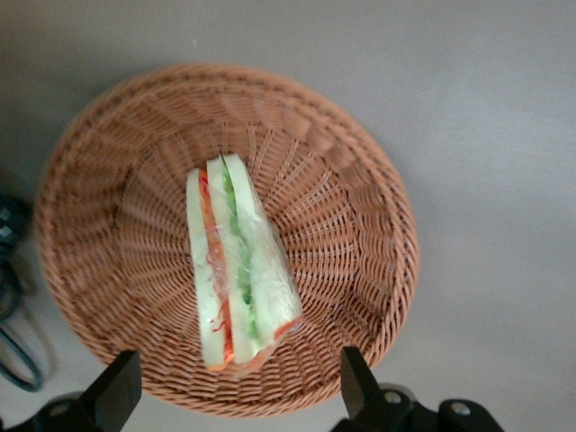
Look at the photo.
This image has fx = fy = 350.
(1) Measured from the gripper fingertips, where does the sandwich sit? Use cm and the camera axes x right, y down, z forward, and give x, y, z.
Solution: [-2.0, -2.5, 5.2]
